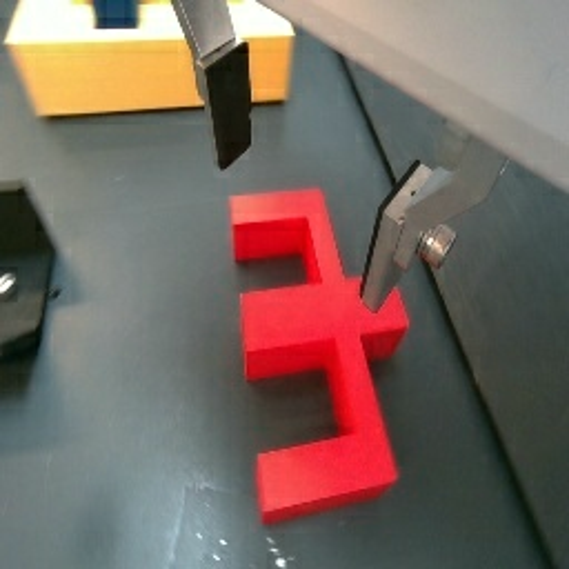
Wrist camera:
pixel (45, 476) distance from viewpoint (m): 0.185
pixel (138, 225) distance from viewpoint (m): 0.267
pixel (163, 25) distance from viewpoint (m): 0.299
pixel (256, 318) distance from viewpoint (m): 0.204
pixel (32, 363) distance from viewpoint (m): 0.212
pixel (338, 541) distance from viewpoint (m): 0.183
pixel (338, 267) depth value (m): 0.226
